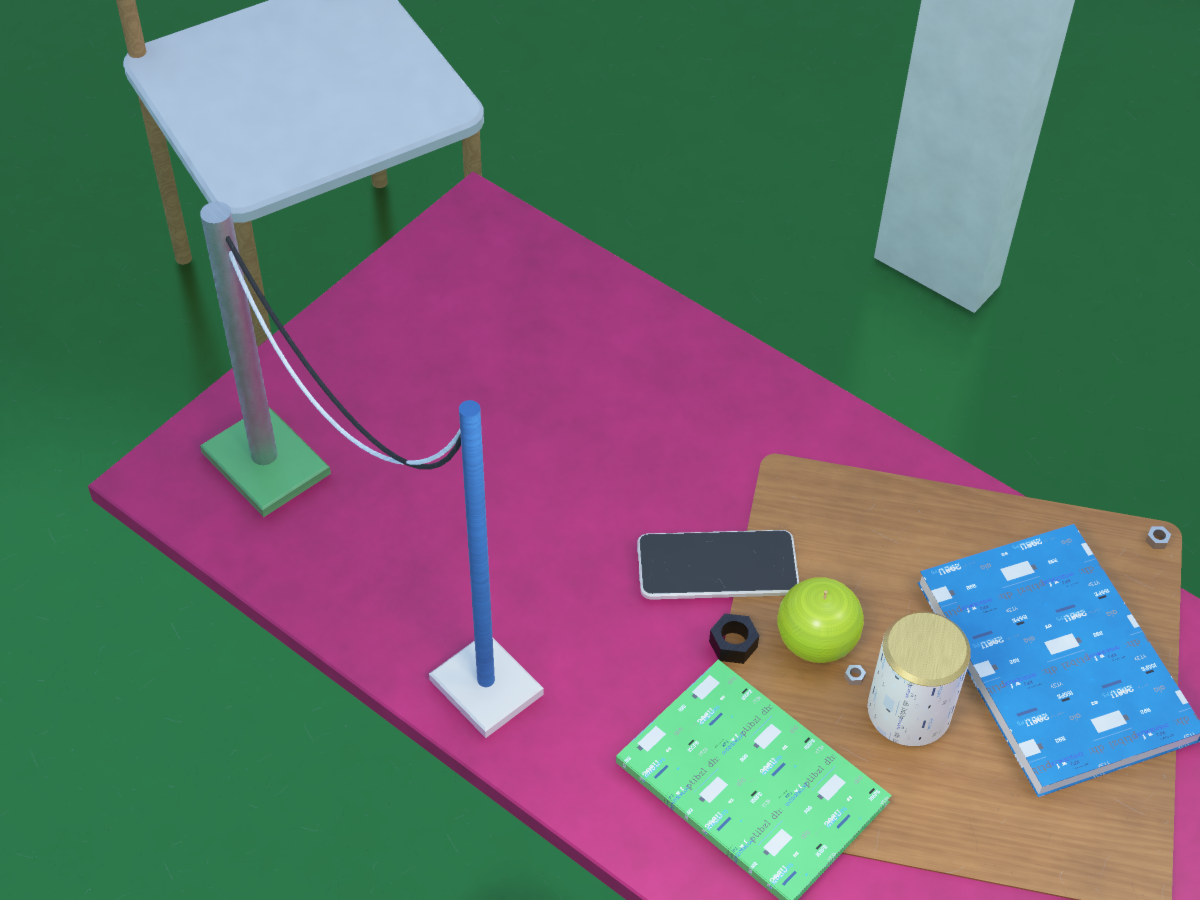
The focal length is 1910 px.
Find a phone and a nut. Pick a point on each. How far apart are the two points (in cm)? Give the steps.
Phone: pixel (716, 564), depth ≈ 177.6 cm
Nut: pixel (1160, 533), depth ≈ 181.0 cm
Gap in the image plane ≈ 42.4 cm
Depth gap = 181.0 − 177.6 = 3.4 cm
Total distance = √(gap in the image plane² + depth gap²) = √(42.4² + 3.4²) = 42.5 cm
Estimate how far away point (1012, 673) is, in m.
1.694
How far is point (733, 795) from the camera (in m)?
1.623
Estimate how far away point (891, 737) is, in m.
1.663
